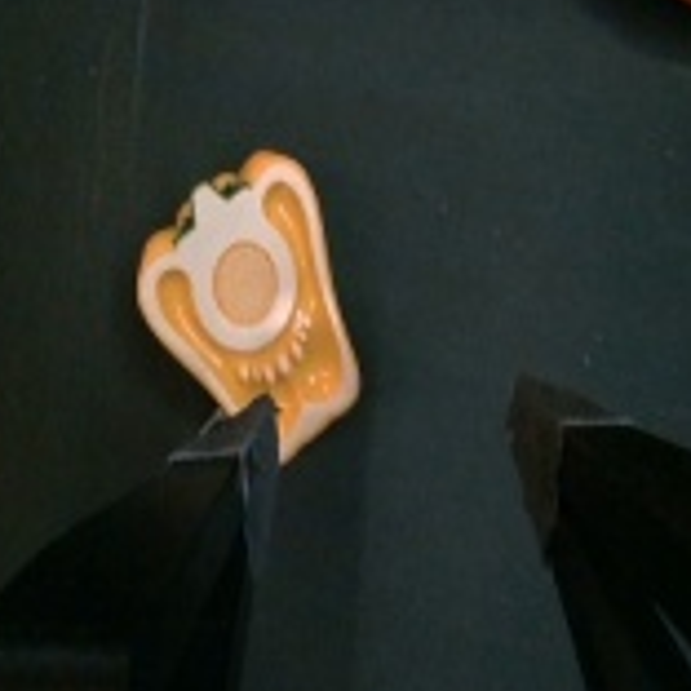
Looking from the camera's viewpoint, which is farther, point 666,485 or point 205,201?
point 205,201

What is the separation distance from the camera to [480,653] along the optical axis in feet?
0.71

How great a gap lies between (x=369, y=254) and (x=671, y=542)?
0.455 ft

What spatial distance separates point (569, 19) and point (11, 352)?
18.7cm

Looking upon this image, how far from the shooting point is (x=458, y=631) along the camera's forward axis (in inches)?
8.50

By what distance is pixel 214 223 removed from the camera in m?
0.18

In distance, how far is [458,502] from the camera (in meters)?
0.22

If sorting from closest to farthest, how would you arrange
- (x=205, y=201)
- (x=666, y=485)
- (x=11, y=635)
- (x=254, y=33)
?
(x=11, y=635) < (x=666, y=485) < (x=205, y=201) < (x=254, y=33)

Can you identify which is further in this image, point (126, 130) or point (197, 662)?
point (126, 130)

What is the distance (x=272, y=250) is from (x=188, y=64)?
57mm

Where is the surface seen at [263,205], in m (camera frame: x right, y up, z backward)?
(-0.022, 0.028, -0.185)

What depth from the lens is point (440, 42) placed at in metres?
0.22

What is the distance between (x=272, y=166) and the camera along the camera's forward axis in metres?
0.18

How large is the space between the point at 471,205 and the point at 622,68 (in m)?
0.06

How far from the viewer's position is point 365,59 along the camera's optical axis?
0.21 meters

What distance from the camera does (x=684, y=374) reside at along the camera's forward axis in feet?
0.73

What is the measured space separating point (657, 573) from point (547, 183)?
145 millimetres

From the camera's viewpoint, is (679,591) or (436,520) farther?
(436,520)

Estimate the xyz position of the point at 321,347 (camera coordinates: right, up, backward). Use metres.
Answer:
(-0.007, 0.000, -0.192)

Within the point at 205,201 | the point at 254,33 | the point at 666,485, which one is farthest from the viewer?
the point at 254,33

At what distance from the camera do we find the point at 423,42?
0.21 metres

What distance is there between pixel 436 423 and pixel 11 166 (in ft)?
0.45

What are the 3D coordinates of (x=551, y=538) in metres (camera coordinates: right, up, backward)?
(0.037, -0.026, -0.126)
